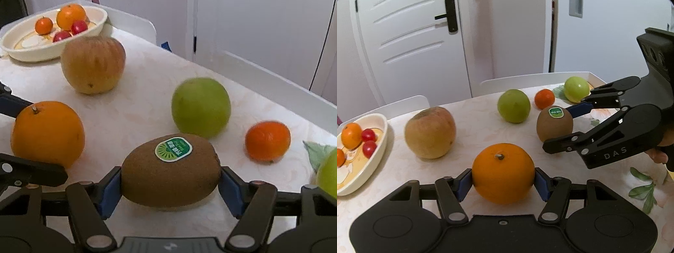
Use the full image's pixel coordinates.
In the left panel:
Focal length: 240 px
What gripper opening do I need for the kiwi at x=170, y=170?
approximately 5.4 centimetres
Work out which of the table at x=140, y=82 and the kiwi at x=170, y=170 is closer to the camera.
the kiwi
